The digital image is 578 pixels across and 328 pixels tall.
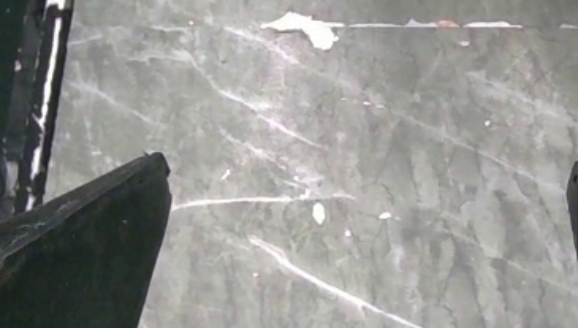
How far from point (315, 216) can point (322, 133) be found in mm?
36

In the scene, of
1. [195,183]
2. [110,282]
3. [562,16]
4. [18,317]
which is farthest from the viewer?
[195,183]

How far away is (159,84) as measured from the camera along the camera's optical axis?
0.33 m

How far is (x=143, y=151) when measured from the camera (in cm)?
33.2

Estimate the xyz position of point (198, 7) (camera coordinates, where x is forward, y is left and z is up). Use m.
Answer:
(0.331, 0.042, 0.075)

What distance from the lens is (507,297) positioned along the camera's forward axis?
0.901 ft

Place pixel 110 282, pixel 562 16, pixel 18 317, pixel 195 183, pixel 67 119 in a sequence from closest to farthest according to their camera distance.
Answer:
pixel 18 317 → pixel 110 282 → pixel 562 16 → pixel 195 183 → pixel 67 119

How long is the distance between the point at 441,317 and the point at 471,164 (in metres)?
0.06

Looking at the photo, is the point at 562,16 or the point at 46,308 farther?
the point at 562,16

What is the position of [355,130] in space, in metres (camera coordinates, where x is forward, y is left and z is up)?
(0.301, -0.030, 0.015)

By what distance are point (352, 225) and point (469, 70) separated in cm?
8.4

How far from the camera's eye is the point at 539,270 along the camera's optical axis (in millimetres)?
272

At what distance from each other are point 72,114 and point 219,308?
11.8 centimetres

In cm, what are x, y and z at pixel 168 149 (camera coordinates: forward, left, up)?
(32.8, 5.4, 0.7)

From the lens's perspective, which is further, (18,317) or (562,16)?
(562,16)

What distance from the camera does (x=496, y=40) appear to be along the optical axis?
0.29 meters

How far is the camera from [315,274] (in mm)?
300

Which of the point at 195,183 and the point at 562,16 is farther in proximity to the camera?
the point at 195,183

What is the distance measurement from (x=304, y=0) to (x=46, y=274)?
0.23m

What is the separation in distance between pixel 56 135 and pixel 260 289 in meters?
0.13

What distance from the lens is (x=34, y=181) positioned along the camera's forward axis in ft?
1.14

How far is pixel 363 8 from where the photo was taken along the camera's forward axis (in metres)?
0.31

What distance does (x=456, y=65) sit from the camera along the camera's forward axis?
29.0 cm
